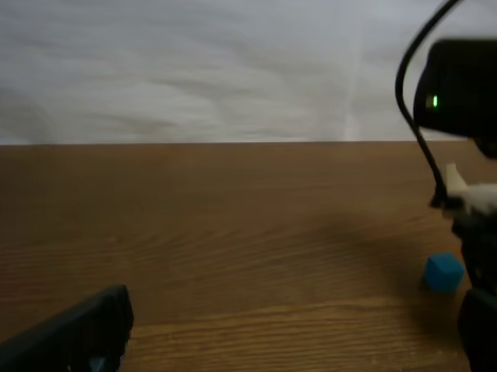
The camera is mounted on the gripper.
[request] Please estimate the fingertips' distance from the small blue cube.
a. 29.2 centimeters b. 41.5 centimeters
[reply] a
